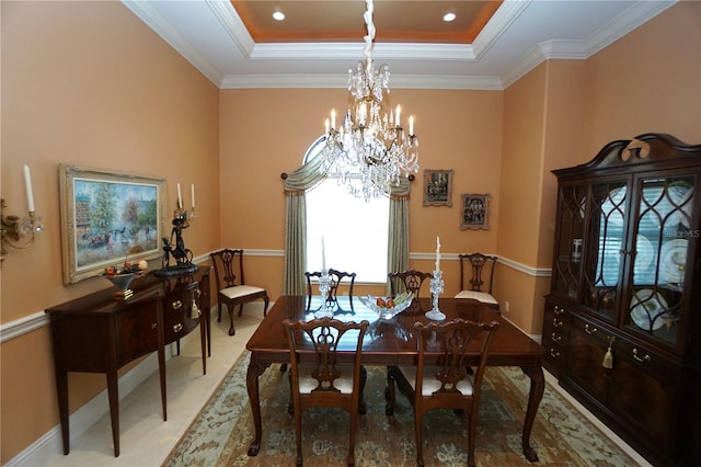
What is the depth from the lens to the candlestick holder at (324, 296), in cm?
236.3
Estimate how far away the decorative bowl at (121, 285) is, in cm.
197.7
